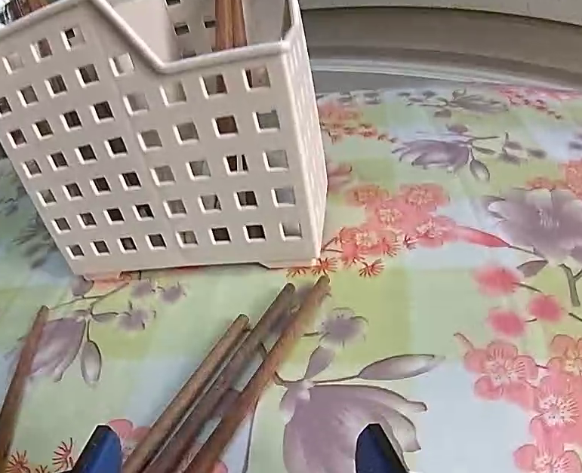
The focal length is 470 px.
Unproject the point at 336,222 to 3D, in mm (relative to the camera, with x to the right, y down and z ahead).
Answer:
(25, -8, 256)

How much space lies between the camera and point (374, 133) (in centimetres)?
34.8

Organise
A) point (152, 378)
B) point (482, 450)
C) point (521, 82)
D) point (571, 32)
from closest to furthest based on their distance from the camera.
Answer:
point (482, 450), point (152, 378), point (571, 32), point (521, 82)

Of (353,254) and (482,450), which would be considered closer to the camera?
(482,450)

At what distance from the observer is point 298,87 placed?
0.617 feet

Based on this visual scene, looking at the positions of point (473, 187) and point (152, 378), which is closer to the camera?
point (152, 378)

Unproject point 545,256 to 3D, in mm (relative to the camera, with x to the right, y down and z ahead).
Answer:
(128, 4, 209)

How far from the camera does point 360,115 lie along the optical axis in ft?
1.257

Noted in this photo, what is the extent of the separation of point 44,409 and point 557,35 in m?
0.628

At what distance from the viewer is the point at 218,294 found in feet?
0.725

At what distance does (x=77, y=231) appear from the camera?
226 mm

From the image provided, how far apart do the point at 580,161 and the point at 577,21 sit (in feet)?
0.943

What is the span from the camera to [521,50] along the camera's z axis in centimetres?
51.6

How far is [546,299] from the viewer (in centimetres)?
18.6

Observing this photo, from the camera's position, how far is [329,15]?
0.639 meters

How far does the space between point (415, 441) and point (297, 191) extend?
0.367 ft

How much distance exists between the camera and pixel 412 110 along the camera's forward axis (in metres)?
0.380

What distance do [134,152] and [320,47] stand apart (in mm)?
576

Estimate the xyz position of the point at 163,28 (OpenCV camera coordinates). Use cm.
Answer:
(-6.3, -11.2, 22.2)

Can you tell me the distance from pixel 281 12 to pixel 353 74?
1.696 ft

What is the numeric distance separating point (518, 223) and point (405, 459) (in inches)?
5.96

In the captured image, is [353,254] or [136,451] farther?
[353,254]

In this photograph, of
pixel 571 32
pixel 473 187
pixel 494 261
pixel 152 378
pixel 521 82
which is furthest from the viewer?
pixel 521 82
